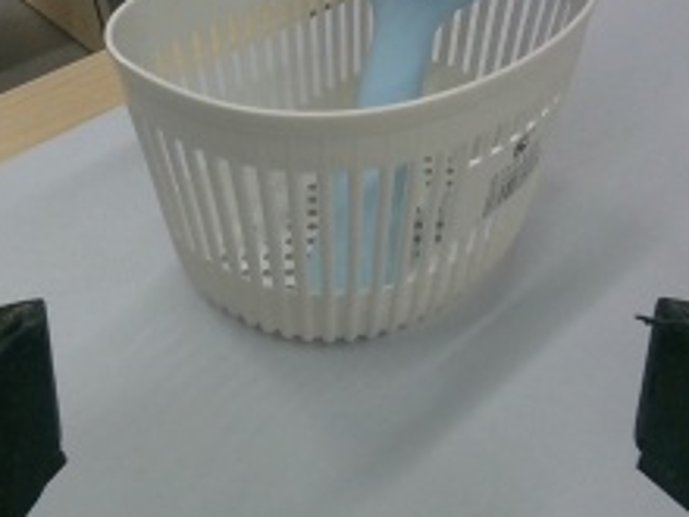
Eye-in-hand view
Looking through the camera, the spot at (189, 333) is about 250 millimetres away.
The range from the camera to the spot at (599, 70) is 373 millimetres.
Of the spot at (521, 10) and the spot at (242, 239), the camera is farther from the spot at (521, 10).
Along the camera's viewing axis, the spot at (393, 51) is 234 millimetres out.
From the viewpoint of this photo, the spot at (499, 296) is 264 millimetres away.
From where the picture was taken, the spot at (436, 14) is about 236 millimetres away.
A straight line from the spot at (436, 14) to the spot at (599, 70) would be 172 millimetres long.
